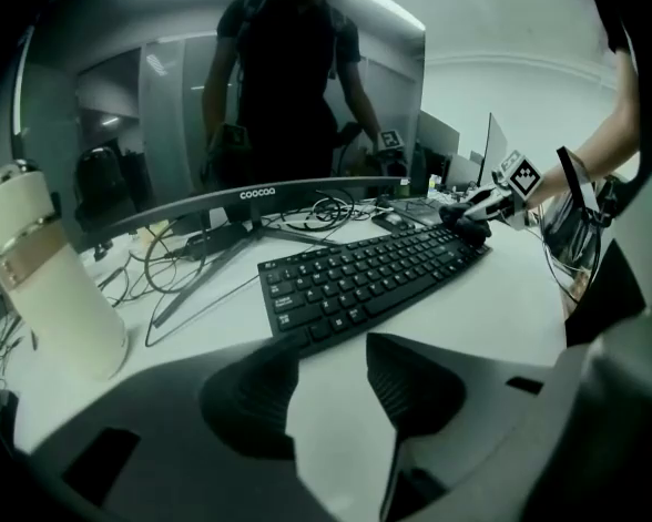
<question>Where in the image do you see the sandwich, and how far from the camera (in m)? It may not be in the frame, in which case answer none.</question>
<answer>none</answer>
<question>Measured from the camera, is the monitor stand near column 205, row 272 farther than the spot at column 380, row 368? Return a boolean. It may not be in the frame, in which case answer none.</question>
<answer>true</answer>
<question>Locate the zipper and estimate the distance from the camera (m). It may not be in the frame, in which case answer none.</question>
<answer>none</answer>
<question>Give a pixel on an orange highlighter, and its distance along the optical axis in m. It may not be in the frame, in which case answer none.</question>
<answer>none</answer>
